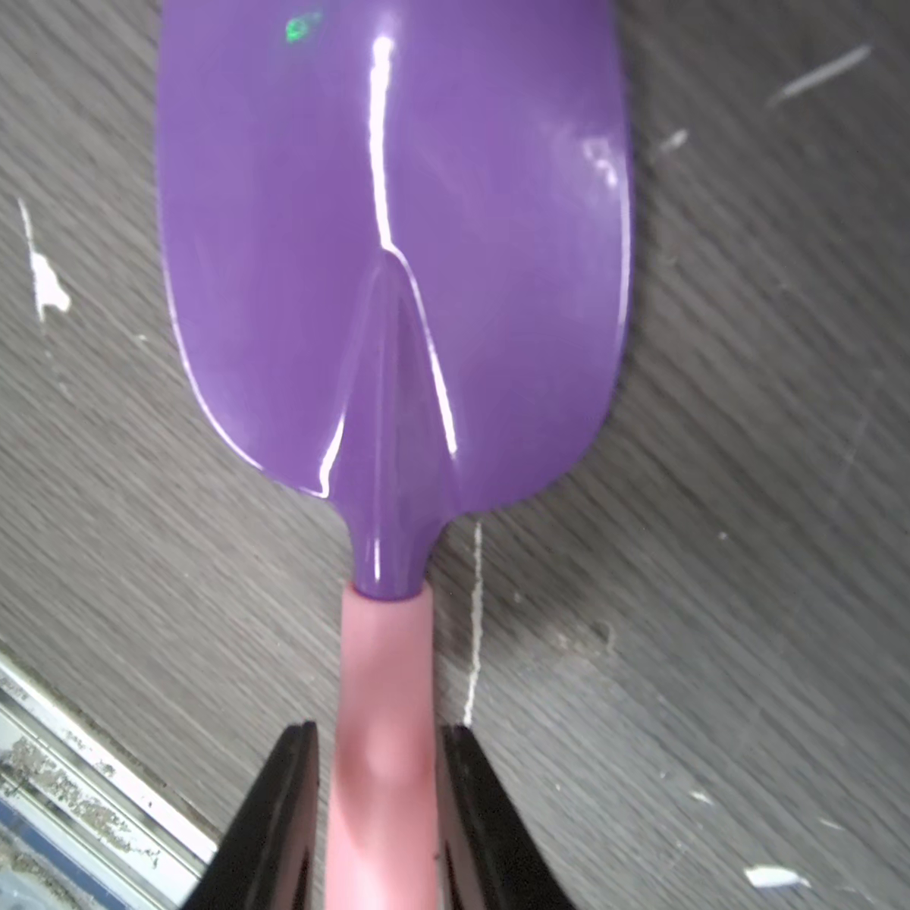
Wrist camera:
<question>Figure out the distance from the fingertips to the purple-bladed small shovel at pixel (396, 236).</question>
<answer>84 mm</answer>
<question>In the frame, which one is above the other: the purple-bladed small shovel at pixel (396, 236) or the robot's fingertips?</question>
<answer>the purple-bladed small shovel at pixel (396, 236)</answer>
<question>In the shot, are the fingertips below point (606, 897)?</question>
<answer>no</answer>
